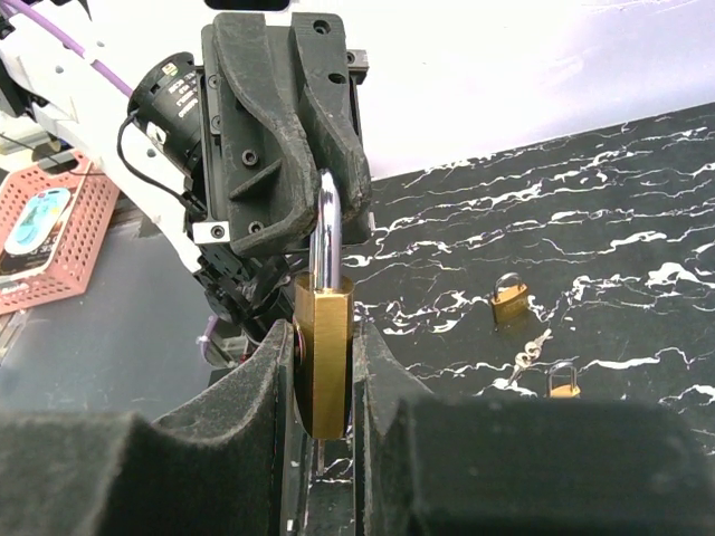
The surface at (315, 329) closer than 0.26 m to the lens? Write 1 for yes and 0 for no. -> 1
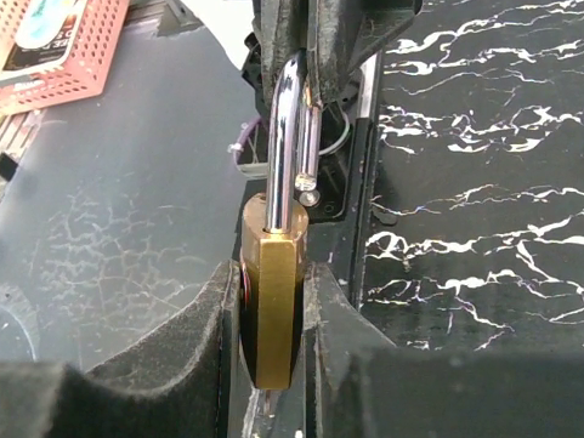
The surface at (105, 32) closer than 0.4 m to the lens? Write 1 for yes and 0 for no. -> 0
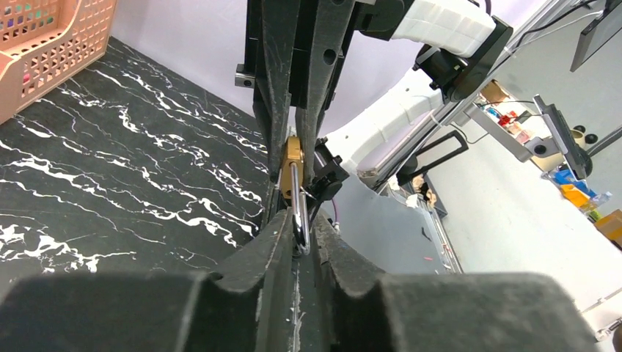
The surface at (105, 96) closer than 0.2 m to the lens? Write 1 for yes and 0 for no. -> 0
